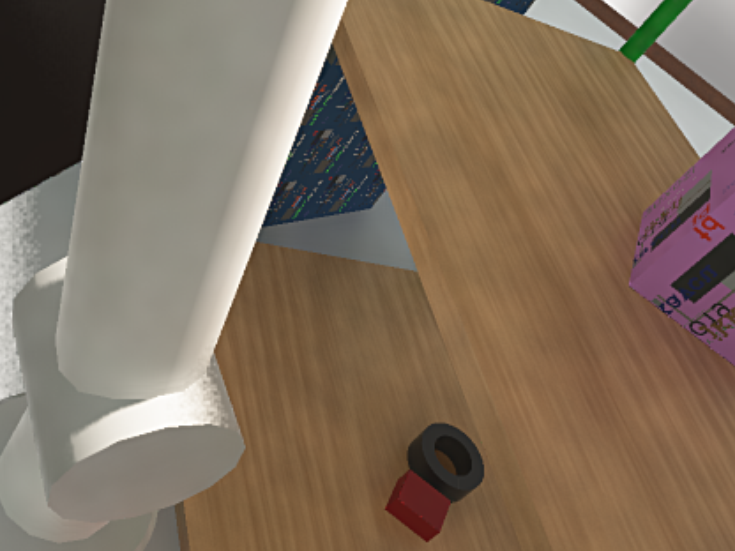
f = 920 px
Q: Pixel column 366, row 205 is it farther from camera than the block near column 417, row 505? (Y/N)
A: Y
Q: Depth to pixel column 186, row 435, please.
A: Pixel column 186, row 435 sits about 385 millimeters away.
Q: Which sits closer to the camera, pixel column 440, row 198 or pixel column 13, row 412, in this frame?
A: Going with pixel column 440, row 198.
